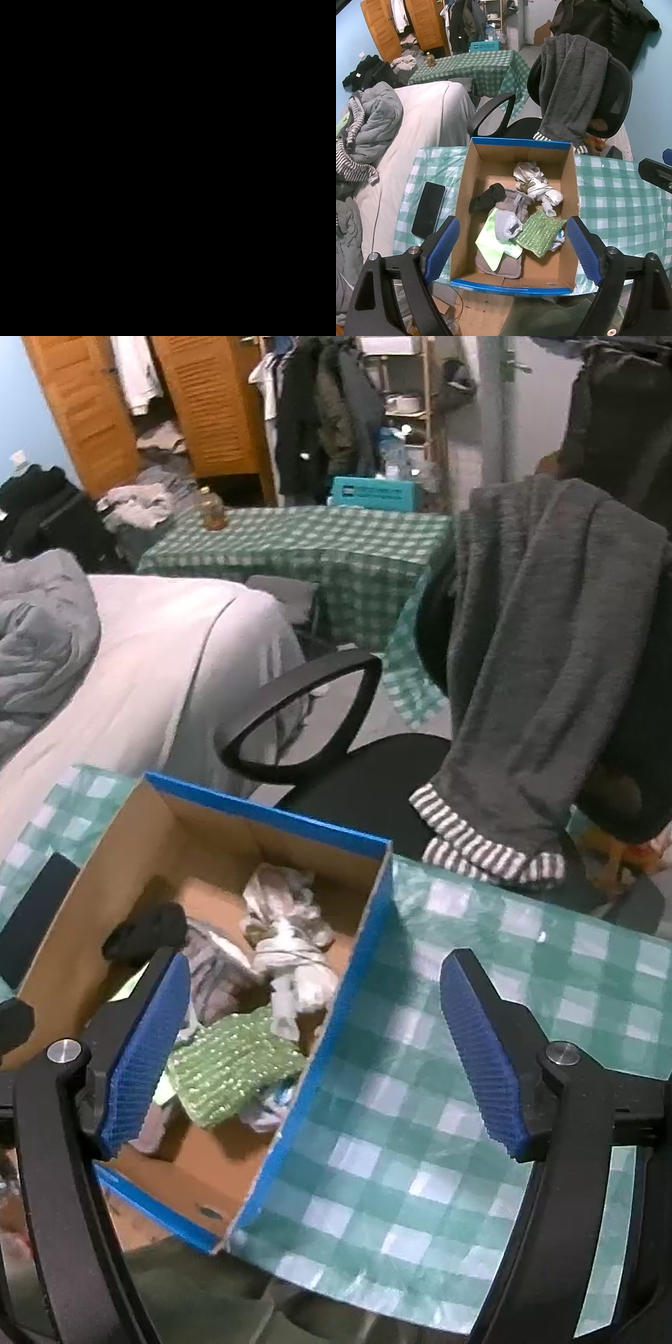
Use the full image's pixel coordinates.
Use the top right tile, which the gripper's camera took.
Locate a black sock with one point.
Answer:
[488, 198]

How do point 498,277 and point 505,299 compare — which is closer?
point 498,277

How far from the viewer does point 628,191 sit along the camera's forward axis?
365 millimetres

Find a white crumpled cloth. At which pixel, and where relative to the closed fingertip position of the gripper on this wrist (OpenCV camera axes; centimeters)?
(534, 183), offset (6.4, -0.3, 23.2)

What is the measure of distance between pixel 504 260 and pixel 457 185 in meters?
0.227

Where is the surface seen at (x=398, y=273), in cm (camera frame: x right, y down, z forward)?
(-6.0, 5.7, 5.9)

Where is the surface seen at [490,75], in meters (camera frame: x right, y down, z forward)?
(-0.135, -0.874, 1.313)

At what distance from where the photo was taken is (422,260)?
0.070 metres

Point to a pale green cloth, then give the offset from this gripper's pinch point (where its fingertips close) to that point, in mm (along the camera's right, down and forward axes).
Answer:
[491,246], offset (-33, 119, 168)

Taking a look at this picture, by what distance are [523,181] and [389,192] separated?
0.750 m

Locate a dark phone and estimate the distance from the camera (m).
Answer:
(428, 210), 0.384 m

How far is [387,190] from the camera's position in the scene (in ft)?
2.310

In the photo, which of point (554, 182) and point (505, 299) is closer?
point (554, 182)

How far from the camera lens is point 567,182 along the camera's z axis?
1.092 feet

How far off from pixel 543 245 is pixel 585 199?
179 mm

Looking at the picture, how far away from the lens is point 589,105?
540 mm

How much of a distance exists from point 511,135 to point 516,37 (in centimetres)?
202.9

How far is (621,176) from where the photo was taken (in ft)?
1.271

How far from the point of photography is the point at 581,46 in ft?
1.348

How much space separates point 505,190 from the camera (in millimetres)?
340

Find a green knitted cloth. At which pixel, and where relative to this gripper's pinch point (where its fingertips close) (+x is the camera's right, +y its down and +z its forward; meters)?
(539,233), offset (0.064, 0.091, 0.166)

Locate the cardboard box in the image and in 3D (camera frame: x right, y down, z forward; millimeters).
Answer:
[570, 186], at (140, 38, 311)

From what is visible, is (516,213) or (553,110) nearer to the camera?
(516,213)
